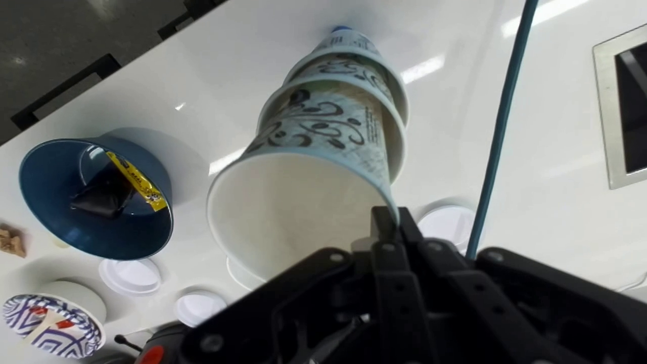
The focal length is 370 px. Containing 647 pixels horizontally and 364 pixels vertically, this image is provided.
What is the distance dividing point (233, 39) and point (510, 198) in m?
0.386

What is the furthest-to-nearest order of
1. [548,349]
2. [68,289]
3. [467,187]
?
[68,289] > [467,187] > [548,349]

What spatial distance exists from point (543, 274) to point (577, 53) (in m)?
0.367

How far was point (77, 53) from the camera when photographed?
4.341 feet

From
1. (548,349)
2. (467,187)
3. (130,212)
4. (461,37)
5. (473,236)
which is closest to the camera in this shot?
(548,349)

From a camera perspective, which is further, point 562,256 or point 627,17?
point 562,256

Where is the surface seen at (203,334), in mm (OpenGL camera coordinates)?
(-29, -35, -88)

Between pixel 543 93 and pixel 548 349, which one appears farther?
pixel 543 93

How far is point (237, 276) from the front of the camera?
58.0 centimetres

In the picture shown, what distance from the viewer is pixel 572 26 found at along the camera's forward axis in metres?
0.366

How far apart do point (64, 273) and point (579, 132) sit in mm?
760

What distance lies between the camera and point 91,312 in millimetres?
571

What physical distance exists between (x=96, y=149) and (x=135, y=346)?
0.422 meters

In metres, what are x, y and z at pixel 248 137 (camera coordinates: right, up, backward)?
(-0.094, 0.057, -0.452)

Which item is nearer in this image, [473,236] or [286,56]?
[473,236]

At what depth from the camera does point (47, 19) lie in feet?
4.142

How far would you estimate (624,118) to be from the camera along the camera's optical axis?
41.1cm

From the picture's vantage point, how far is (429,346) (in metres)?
0.075

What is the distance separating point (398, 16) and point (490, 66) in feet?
0.366

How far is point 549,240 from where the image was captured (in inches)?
20.21

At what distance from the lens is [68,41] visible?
130.1cm

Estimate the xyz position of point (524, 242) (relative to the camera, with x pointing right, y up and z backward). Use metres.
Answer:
(0.277, -0.081, -0.518)

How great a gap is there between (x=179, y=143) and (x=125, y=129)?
6.8 cm
